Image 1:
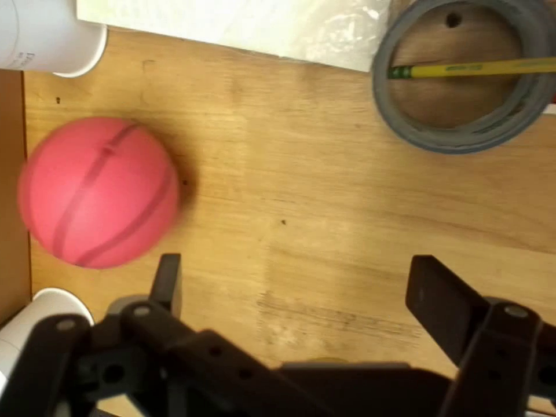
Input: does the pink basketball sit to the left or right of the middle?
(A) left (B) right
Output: (A) left
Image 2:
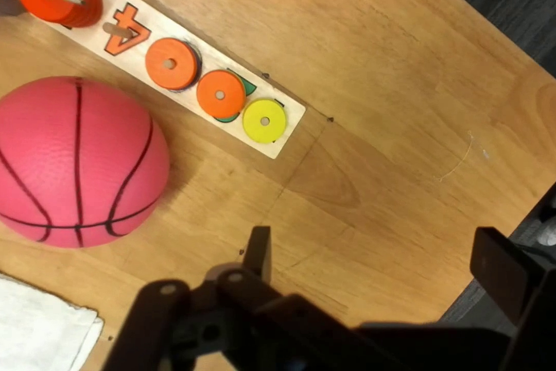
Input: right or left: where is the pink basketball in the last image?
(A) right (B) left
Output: (B) left
